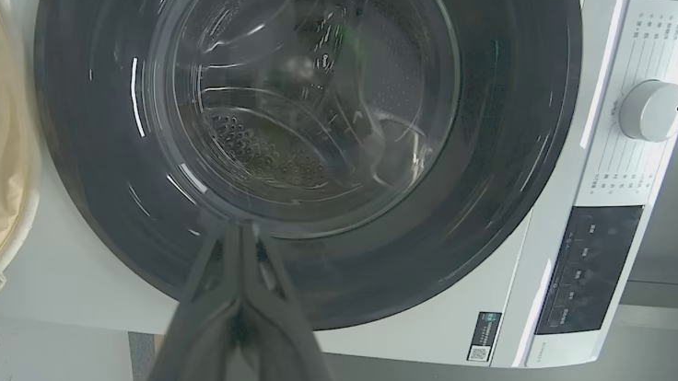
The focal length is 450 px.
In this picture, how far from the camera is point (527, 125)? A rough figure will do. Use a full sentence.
The distance from the camera to point (527, 125) is 44 cm.
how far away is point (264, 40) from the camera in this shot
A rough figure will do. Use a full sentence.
Measured from the camera, point (264, 40) is 47 cm away.
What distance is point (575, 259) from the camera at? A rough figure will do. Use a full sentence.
Point (575, 259) has a depth from the camera of 55 cm.
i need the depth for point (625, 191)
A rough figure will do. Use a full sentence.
Measured from the camera, point (625, 191) is 53 cm away.
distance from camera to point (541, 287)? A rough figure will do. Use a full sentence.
In camera coordinates, point (541, 287) has a depth of 56 cm.
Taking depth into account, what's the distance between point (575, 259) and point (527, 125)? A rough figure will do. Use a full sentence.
As the crow flies, point (575, 259) to point (527, 125) is 20 cm.
